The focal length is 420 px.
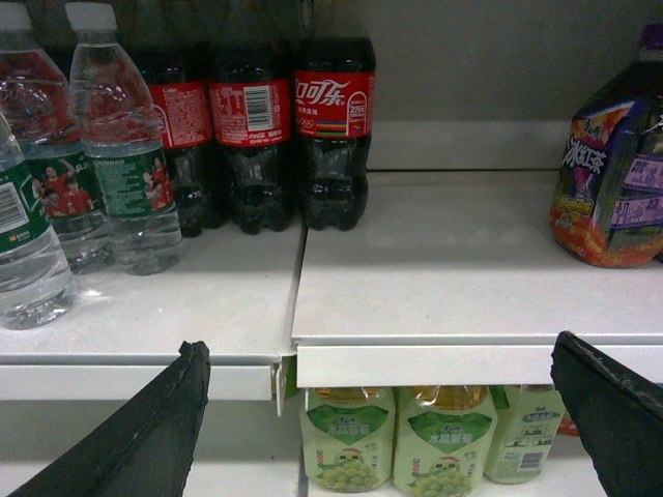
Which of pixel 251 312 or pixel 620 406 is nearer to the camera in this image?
pixel 620 406

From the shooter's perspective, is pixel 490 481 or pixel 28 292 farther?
pixel 490 481

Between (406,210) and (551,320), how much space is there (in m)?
0.218

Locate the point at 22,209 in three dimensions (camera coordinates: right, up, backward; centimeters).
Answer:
(-22.5, 3.3, -29.0)

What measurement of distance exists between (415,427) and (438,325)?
0.134 metres

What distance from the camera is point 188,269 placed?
1.305 ft

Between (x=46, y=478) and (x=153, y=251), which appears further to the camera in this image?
(x=153, y=251)

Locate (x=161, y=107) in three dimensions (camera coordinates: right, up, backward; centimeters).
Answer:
(-16.3, 13.6, -37.4)

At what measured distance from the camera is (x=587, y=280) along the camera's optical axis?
0.363 metres

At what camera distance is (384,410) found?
39.6 cm

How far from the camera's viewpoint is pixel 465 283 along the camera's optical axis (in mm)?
362

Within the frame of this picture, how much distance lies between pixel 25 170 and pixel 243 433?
15.17 inches

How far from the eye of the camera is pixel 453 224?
461 mm

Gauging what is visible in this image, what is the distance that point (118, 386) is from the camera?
30.3 centimetres

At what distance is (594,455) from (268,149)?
14.65 inches

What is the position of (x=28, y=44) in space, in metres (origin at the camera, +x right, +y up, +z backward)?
(-0.237, 0.162, -0.314)

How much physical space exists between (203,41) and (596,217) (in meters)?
0.394

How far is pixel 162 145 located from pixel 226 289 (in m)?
0.138

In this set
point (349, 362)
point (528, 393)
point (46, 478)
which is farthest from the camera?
point (528, 393)

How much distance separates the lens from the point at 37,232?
0.305m

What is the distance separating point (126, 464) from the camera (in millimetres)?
66

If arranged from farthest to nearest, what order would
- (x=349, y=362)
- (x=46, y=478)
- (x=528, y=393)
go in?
(x=528, y=393) → (x=349, y=362) → (x=46, y=478)

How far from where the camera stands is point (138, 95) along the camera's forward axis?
0.329 metres
